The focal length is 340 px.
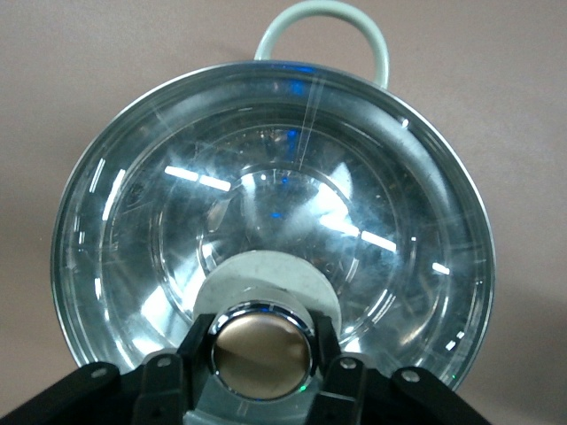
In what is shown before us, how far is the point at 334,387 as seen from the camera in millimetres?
99

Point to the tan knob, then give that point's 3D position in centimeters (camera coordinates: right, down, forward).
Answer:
(263, 355), at (-0.9, 5.3, 13.1)

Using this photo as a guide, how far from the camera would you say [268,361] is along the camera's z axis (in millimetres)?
132

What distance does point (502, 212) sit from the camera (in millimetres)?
311

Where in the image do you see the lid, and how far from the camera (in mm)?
(267, 196), 225 mm

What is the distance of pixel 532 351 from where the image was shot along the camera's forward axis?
0.338 m

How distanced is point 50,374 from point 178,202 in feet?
0.937

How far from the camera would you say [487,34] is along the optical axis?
282mm

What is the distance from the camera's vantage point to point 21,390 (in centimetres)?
36.3

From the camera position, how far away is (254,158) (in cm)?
21.6

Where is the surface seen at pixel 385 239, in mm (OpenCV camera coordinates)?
(63, 15, 219)

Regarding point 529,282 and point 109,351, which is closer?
point 109,351

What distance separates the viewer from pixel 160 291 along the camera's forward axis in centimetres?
21.9

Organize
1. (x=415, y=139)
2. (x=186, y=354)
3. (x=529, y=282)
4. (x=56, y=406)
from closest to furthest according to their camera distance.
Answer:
(x=56, y=406) → (x=186, y=354) → (x=415, y=139) → (x=529, y=282)

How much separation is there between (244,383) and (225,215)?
0.384ft

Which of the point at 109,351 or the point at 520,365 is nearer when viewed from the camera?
the point at 109,351

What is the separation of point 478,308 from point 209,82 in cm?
19.8

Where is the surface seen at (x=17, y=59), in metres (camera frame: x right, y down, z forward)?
(-0.233, -0.136, 0.295)

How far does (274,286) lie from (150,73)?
0.240 metres
